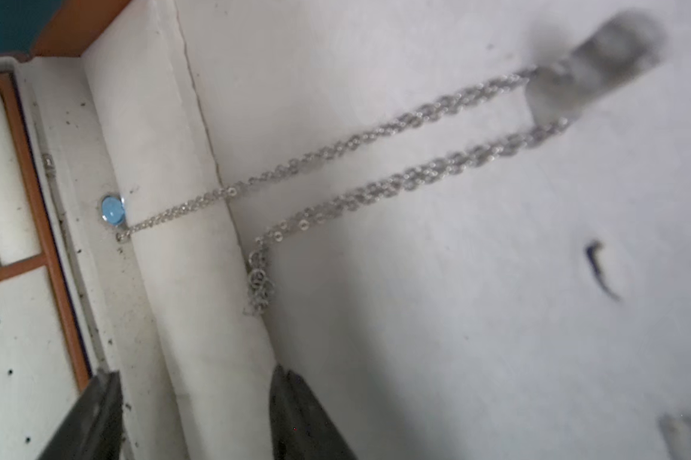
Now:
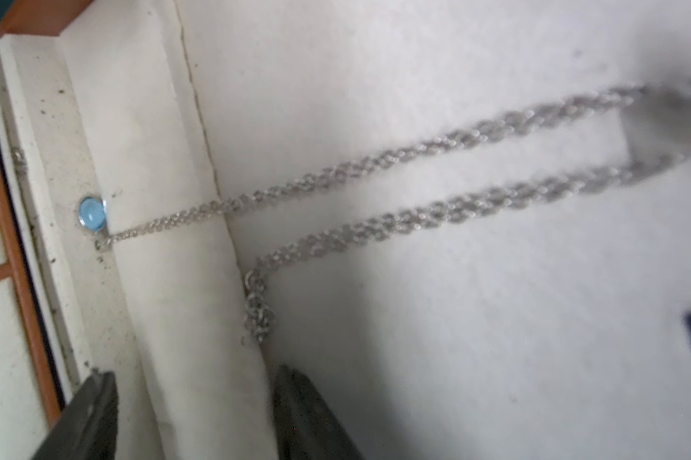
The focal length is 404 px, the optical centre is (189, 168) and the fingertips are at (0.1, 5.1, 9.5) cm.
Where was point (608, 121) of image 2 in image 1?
[516, 97]
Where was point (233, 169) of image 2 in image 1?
[232, 161]
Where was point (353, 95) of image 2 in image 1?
[326, 91]
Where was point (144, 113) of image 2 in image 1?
[155, 117]
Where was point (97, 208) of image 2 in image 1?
[117, 204]
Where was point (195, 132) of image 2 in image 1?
[198, 131]
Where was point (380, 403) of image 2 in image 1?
[363, 356]
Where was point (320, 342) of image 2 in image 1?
[311, 306]
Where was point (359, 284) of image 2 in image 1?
[340, 251]
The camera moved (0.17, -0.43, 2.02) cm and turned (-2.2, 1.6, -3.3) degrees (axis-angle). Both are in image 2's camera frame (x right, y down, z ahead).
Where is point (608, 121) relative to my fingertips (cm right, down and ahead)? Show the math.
Match in image 1: (516, 97)
Lens distortion: small
With the camera's turn undone = (516, 97) rotated by (2.2, -1.6, 3.3) degrees = (504, 101)
Shift in x = 504 - 608 = -104 px
Pixels from centre = 504 - 189 = 315 px
Depth = (focal length * move right - pixels from centre * move ahead) / shift = (404 * 0.17 - 315 * 2.02) / (-104) = (68.68 - 636.3) / (-104) = -567.62 / (-104) = 5.5 cm
Right of the camera = (x - centre x) * depth / focal length = (608 - 189) * 5.5 / 404 = 5.7 cm
Down from the camera = (y - centre y) * depth / focal length = (121 - 168) * 5.5 / 404 = -0.6 cm
From the fingertips = (right, down, depth) - fingertips = (5.7, -0.6, 5.5) - (0.1, 5.1, 9.5) = (5.6, -5.7, -4.0) cm
Between the fingers? no
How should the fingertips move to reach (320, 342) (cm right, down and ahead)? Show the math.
Match in image 1: (311, 306)
Lens distortion: small
With the camera's turn undone = (311, 306) rotated by (2.2, -1.6, 3.3) degrees = (290, 294)
Shift in y = 294 - 342 = -48 px
Pixels from centre = 294 - 168 = 126 px
Depth = (focal length * move down - pixels from centre * move ahead) / shift = (404 * (-0.43) - 126 * 2.02) / (-48) = (-173.72 - 254.52) / (-48) = -428.24 / (-48) = 8.9 cm
Right of the camera ~ 2.9 cm
Down from the camera ~ 3.6 cm
From the fingertips = (right, down, depth) - fingertips = (2.9, 3.6, 8.9) - (0.1, 5.1, 9.5) = (2.8, -1.5, -0.6) cm
Between the fingers? maybe
